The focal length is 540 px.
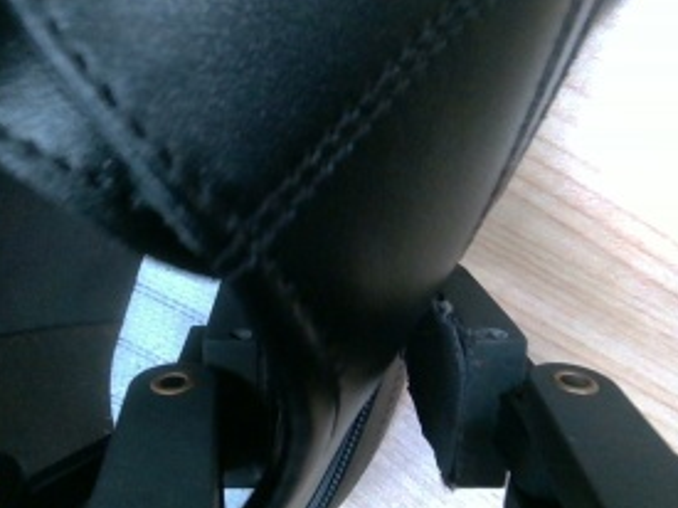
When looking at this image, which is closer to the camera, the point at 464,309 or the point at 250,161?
the point at 250,161

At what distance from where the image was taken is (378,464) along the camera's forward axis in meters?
0.143

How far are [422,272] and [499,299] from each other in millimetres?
59

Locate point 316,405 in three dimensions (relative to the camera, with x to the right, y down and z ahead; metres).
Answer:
(-0.003, 0.019, 0.066)

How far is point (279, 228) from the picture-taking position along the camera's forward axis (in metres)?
0.051

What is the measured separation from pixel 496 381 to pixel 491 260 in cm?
5.5

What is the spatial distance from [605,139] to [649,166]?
10mm

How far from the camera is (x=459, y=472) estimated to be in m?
0.080

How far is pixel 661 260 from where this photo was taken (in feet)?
0.377

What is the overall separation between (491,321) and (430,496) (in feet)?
0.255

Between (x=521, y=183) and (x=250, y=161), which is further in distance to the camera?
(x=521, y=183)

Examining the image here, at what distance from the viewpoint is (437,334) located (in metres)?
0.084

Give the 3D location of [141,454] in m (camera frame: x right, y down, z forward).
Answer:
(-0.023, 0.023, 0.059)

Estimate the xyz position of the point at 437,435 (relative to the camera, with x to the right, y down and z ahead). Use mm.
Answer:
(15, 29, 85)

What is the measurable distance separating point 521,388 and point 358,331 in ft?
0.089

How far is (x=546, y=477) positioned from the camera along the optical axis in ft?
0.226

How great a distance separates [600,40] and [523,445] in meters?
0.086

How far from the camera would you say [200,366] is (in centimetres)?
7.8

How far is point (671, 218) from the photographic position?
114 mm

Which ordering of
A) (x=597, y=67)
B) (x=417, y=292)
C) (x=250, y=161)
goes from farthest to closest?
(x=597, y=67) → (x=417, y=292) → (x=250, y=161)

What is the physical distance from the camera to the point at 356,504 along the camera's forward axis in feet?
0.480

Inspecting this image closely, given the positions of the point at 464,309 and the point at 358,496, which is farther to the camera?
the point at 358,496

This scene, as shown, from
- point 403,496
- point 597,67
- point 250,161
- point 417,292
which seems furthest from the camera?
point 403,496
